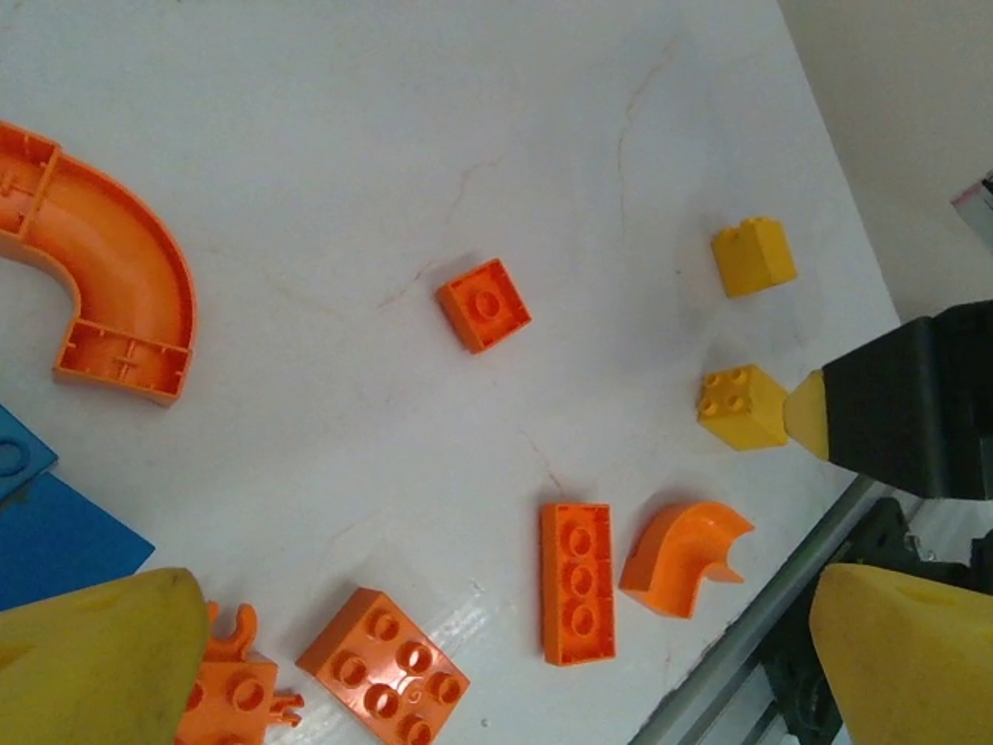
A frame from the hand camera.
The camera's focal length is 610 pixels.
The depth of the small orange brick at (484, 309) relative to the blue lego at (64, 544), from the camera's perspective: farther.
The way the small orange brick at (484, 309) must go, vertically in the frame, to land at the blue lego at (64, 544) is down.
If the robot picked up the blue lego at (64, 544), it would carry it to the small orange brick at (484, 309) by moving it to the right in the frame.
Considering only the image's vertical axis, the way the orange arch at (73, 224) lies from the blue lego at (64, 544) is up.
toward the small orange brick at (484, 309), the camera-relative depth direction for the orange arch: farther
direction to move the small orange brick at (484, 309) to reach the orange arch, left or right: left
